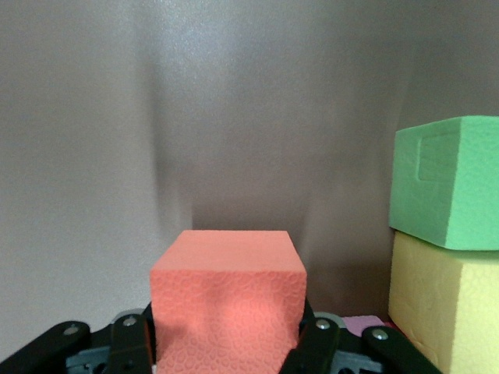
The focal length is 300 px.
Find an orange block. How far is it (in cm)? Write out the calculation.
Position in the image: (228, 288)
Edges: (152, 302), (303, 302)
Apparent size = 303 - 152 = 151 px
Actual size ≈ 5.8 cm
Distance = focal length * actual size / apparent size = 300 * 5.8 / 151 = 11.5 cm
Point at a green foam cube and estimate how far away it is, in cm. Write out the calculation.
Position in the image: (444, 202)
Edges: (444, 120), (444, 247)
Apparent size = 247 - 120 = 127 px
Actual size ≈ 5.8 cm
Distance = focal length * actual size / apparent size = 300 * 5.8 / 127 = 13.7 cm
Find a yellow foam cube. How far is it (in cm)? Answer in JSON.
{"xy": [444, 290], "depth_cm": 14.3}
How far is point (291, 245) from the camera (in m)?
0.146
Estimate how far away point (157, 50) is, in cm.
17.4
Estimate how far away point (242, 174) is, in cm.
18.4
